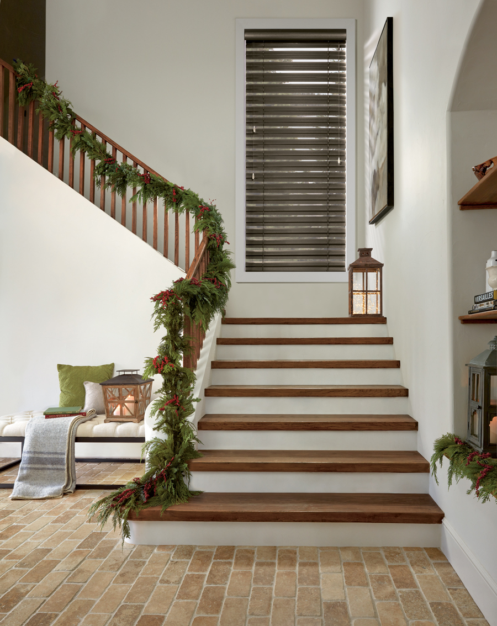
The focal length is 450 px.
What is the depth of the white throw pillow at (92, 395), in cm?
434.8
